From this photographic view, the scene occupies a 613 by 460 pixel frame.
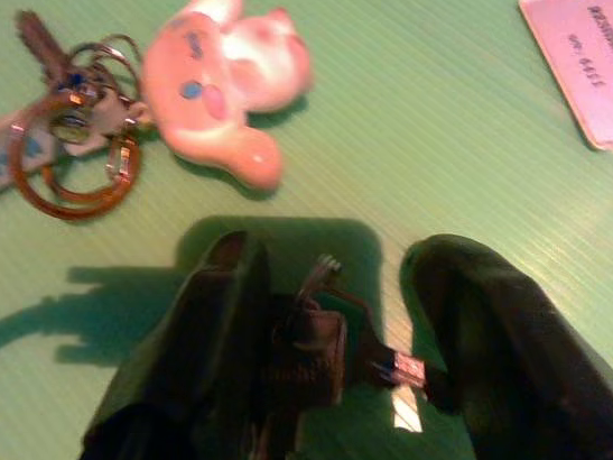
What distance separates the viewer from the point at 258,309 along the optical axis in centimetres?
9.4

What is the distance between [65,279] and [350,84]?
0.298 feet

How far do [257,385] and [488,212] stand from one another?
0.07 meters

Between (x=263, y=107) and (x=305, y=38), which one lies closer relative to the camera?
(x=263, y=107)

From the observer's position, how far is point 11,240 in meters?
0.12

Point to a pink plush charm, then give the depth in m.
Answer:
[225,83], 0.101 m

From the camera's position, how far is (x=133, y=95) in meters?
0.13

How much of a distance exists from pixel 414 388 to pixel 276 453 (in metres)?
0.03

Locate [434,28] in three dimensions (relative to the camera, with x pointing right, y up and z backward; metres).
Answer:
(0.038, 0.060, -0.132)

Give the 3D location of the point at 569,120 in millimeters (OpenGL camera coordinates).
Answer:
(72, 30, -121)

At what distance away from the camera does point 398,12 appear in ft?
0.44

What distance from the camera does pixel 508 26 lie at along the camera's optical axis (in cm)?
13.1

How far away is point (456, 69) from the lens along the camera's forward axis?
0.418 ft

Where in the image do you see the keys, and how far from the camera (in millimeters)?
(75,134), 110 millimeters

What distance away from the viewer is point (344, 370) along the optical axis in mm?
100

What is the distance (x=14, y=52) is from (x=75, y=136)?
0.180 ft

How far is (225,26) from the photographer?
0.355 feet

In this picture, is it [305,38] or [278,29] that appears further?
[305,38]
